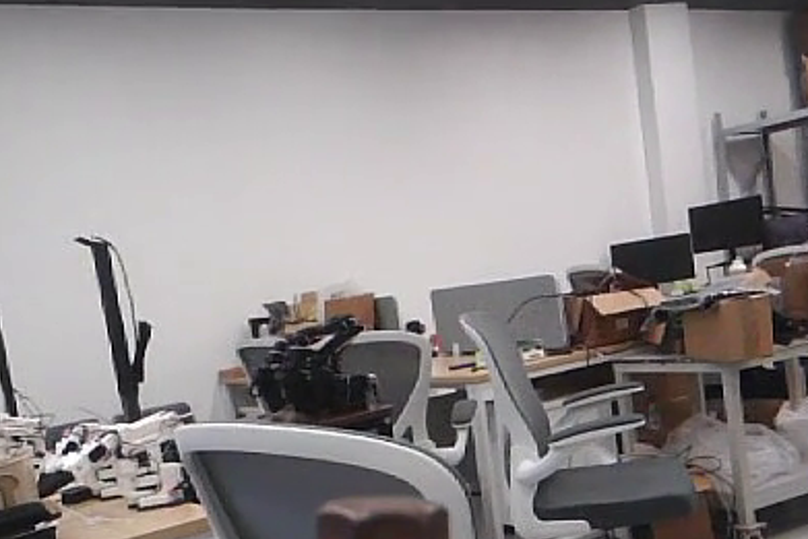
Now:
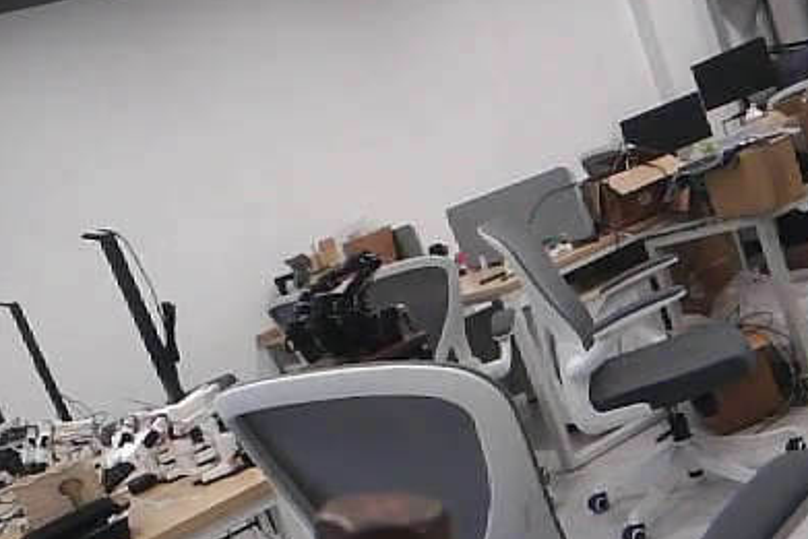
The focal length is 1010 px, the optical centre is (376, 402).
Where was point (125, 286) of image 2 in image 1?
[106, 296]
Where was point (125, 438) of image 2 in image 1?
[70, 447]
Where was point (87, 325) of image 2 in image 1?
[54, 324]
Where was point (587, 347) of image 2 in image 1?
[541, 455]
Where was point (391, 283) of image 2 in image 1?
[365, 351]
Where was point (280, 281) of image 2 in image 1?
[254, 323]
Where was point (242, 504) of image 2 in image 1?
[174, 538]
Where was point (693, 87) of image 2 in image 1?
[685, 228]
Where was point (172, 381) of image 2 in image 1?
[131, 400]
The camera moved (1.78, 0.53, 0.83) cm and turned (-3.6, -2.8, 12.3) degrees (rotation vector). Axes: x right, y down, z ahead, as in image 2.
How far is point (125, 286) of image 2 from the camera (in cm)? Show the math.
In image 1: (106, 296)
Lens distortion: small
With the camera's turn undone = (106, 296) rotated by (3.6, 2.8, -12.3) degrees = (133, 288)
Parallax in x = 133 - 125 = 8 px, too small to triangulate
Depth by eye ≈ 206.9 cm
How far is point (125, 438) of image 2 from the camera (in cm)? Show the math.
In image 1: (70, 447)
Lens distortion: small
With the camera's turn undone = (70, 447) rotated by (3.6, 2.8, -12.3) degrees = (133, 442)
Parallax in x = 133 - 125 = 8 px, too small to triangulate
Depth by eye ≈ 210.2 cm
